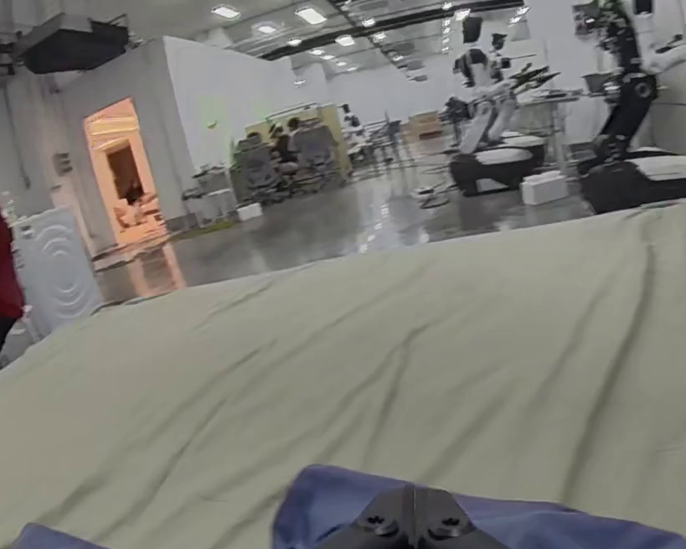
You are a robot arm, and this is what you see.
> Farther one, point (102, 6) or point (670, 337)?
(1) point (102, 6) (2) point (670, 337)
(1)
> Farther one, point (7, 128) or point (627, 134)?
(1) point (627, 134) (2) point (7, 128)
(2)
> Farther one, point (368, 293) or point (209, 542)?
(1) point (368, 293) (2) point (209, 542)
(1)
> Say the depth of point (72, 287).
(1) 1.9 m (2) 2.8 m (3) 5.8 m (4) 4.0 m
(2)
> What's the as-the-crow-flies distance from point (72, 287) to point (102, 6)?
(1) 4.2 m (2) 6.1 m
(2)
> How far apart are point (670, 337) and point (368, 293) in real space, point to point?
(1) 0.8 m (2) 0.5 m
(2)
